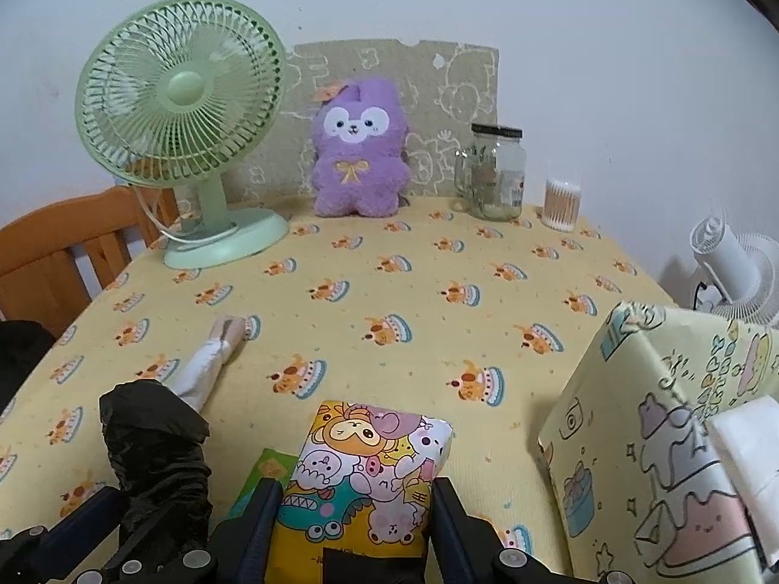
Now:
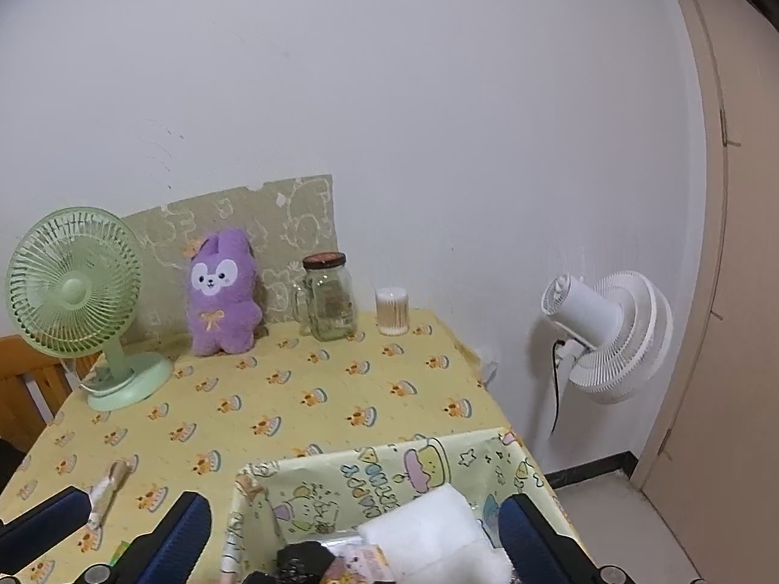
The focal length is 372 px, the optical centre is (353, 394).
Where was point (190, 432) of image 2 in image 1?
[342, 291]
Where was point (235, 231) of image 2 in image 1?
[384, 81]
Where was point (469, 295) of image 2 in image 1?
[618, 214]
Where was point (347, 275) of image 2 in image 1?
[519, 151]
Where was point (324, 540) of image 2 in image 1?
hidden
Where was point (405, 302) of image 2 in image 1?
[578, 198]
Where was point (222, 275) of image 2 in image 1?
[368, 122]
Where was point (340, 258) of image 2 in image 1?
[519, 130]
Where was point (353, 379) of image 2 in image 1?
[547, 262]
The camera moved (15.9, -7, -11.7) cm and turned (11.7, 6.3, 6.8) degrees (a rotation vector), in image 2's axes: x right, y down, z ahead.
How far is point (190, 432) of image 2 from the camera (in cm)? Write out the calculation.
Match in image 1: (342, 291)
Lens distortion: too large to triangulate
Depth by eye ≈ 44.5 cm
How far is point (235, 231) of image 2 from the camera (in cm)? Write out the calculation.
Match in image 1: (384, 81)
Lens distortion: too large to triangulate
Depth by eye ≈ 59.8 cm
